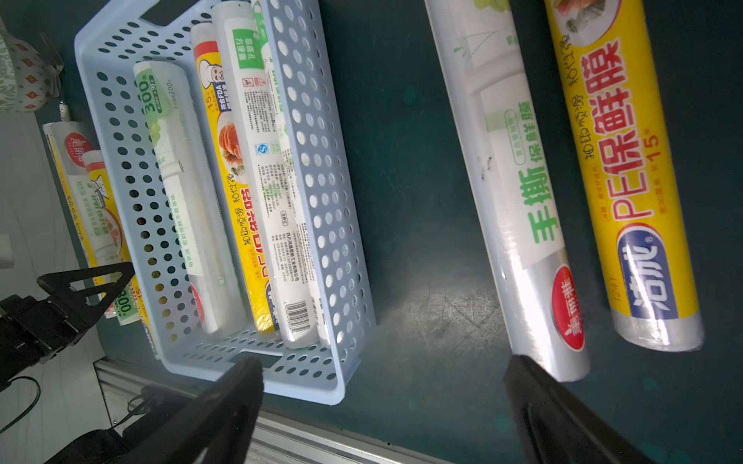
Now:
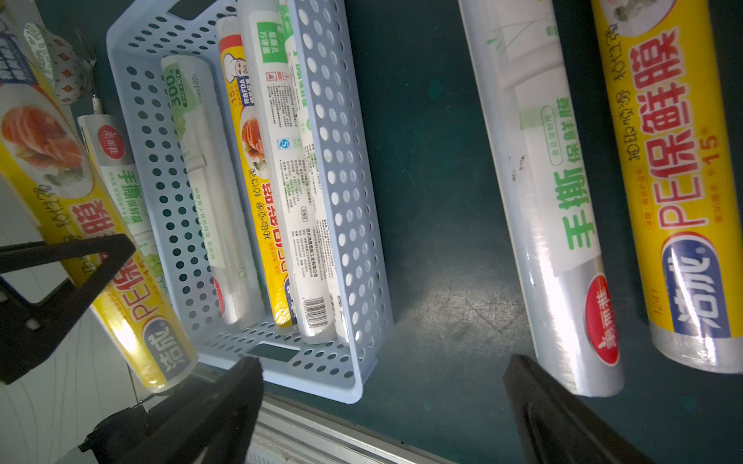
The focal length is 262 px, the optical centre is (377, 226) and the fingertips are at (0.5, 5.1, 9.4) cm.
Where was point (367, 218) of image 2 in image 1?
[347, 220]
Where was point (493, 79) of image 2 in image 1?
[460, 85]
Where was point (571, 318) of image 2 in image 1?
[540, 308]
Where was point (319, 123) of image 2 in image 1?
[295, 128]
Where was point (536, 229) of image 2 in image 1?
[504, 225]
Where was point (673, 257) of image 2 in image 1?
[626, 246]
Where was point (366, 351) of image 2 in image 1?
[348, 352]
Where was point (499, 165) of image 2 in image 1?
[470, 166]
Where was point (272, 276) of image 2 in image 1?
[253, 282]
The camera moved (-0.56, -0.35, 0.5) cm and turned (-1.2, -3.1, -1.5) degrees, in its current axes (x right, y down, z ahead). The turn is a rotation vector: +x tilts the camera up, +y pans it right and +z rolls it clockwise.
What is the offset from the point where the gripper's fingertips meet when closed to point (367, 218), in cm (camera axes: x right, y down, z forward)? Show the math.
Same point in image 1: (347, 220)
Lens distortion: small
Corrected for the turn = (347, 220) rotated by (1.2, 3.1, 1.5) degrees = (362, 214)
Disparity in x = 362 - 367 = -5 px, too small to triangulate
Estimated depth ~ 23.6 cm
Right of the camera = (x - centre x) * depth / focal length = (367 - 377) * 23.6 / 262 = -0.9 cm
Down from the camera = (y - centre y) * depth / focal length = (218 - 226) * 23.6 / 262 = -0.7 cm
Offset = (right, down, depth) - fingertips = (-0.9, -0.7, 23.6) - (0.5, 5.1, 9.4) = (-1.4, -5.8, 14.2) cm
Would closing now pinch that exact spot? no
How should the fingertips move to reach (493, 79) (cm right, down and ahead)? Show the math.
Same point in image 1: (460, 85)
Lens distortion: small
Corrected for the turn = (460, 85) rotated by (1.2, 3.1, 1.5) degrees = (481, 77)
Disparity in x = 481 - 493 = -12 px
Pixels from centre = 481 - 377 = 104 px
Depth = (focal length * move right - pixels from centre * move ahead) / disparity = (262 * (-0.56) - 104 * 0.5) / (-12) = (-146.72 - 52) / (-12) = -198.72 / (-12) = 16.6 cm
Right of the camera ~ 7.3 cm
Down from the camera ~ -8.7 cm
Offset = (right, down, depth) - fingertips = (7.3, -8.7, 16.6) - (0.5, 5.1, 9.4) = (6.8, -13.8, 7.2) cm
Would closing now pinch that exact spot? no
